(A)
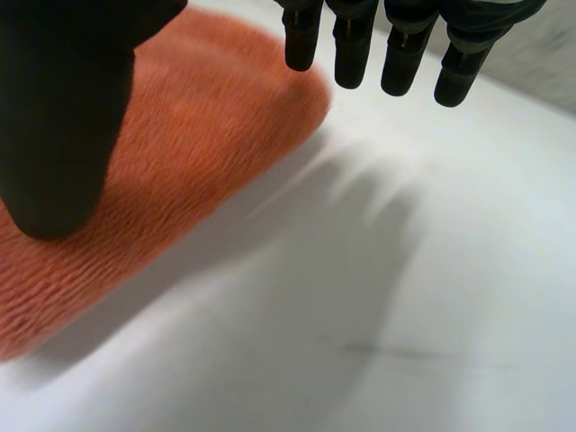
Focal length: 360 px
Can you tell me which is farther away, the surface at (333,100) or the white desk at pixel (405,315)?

surface at (333,100)

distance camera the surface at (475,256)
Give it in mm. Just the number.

194

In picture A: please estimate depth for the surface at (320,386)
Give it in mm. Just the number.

124

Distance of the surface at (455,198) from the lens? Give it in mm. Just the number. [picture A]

235

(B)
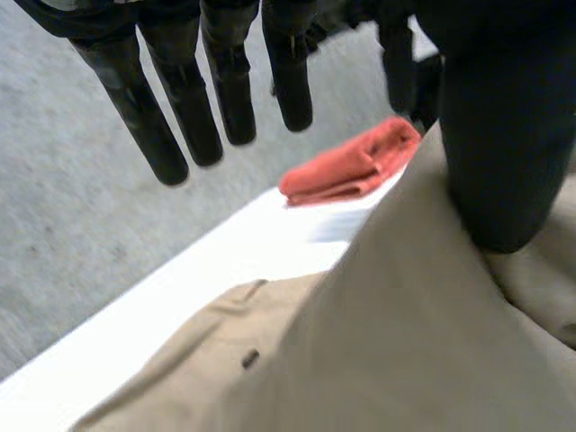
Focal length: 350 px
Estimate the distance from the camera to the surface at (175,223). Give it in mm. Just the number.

772

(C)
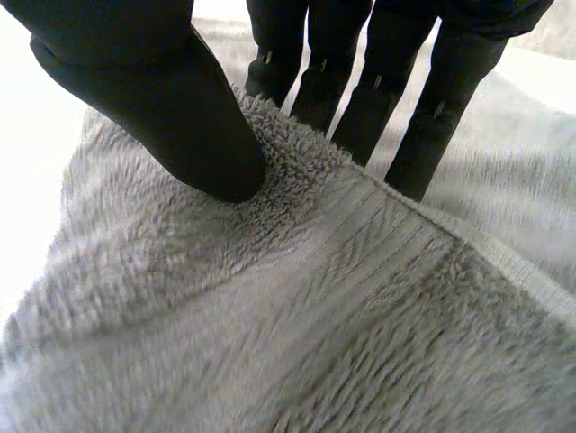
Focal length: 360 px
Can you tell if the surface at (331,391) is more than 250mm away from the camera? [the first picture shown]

nope

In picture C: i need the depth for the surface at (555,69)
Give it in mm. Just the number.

451

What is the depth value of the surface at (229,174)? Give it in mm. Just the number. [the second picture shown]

894

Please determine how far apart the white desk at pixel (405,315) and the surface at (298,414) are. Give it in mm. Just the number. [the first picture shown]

66

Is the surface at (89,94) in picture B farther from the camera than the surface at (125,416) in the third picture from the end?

yep

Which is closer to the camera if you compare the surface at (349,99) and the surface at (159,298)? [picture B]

surface at (159,298)

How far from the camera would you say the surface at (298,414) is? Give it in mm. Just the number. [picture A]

115

